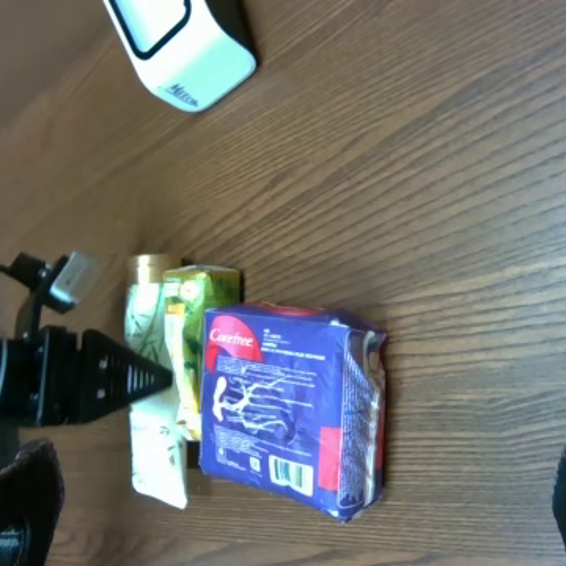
Distance from the fingertips to the blue-purple packet located at (294, 384): 221 mm.
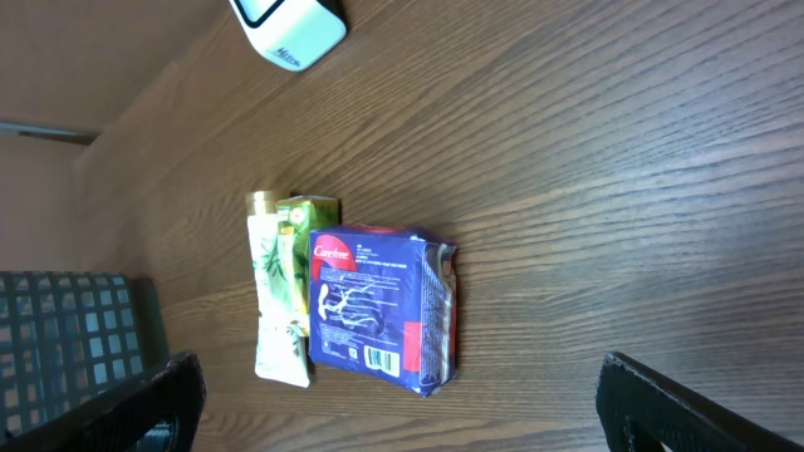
Distance from the fingertips to the white scanner located at (294, 29): 383 mm.
